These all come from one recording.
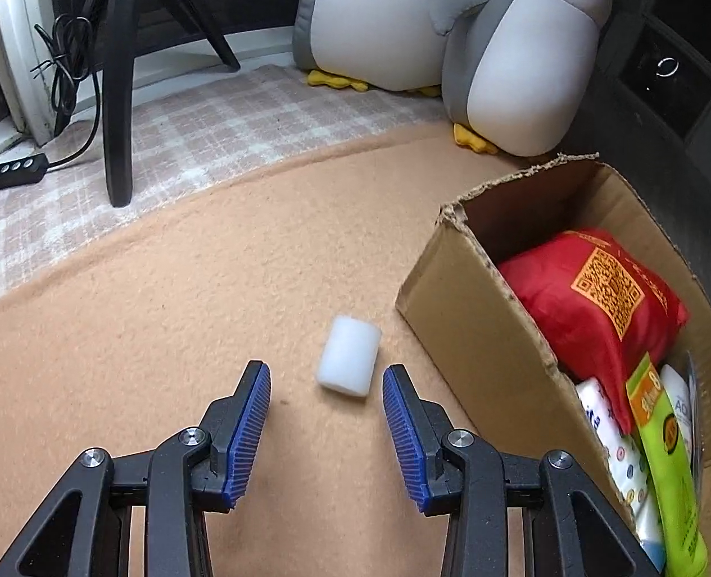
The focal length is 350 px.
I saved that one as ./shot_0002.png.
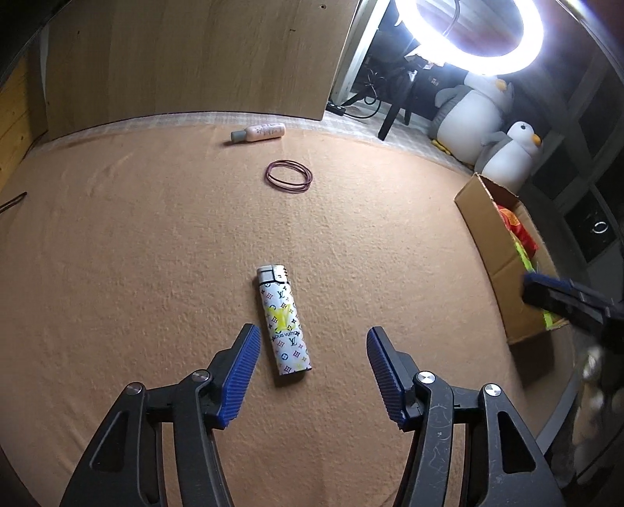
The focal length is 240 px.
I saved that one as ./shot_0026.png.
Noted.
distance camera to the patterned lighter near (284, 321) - 16.6cm.
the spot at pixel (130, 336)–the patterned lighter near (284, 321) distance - 12.0cm.
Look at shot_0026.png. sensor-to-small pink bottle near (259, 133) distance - 27.3cm.
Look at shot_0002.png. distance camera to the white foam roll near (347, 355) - 13.7cm.
